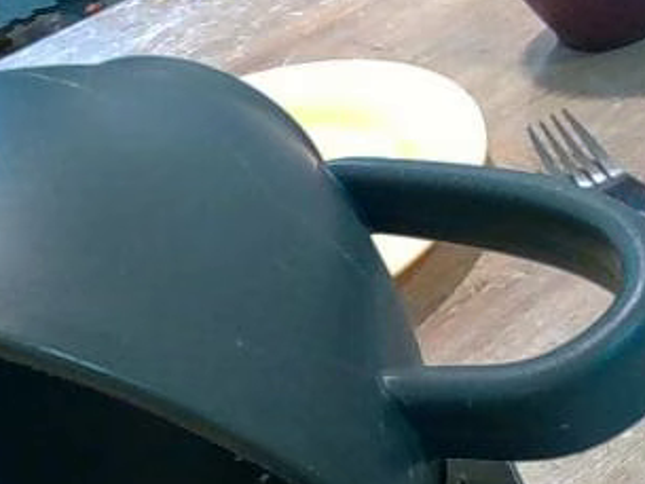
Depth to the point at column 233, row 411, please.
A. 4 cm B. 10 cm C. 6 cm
C. 6 cm
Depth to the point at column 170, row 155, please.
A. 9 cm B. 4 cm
A. 9 cm
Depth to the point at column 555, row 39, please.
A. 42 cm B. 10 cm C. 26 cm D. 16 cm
A. 42 cm
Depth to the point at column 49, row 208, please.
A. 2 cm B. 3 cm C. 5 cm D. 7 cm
D. 7 cm
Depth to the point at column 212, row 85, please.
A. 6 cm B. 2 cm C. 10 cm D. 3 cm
C. 10 cm
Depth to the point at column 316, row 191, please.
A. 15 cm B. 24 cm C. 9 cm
C. 9 cm
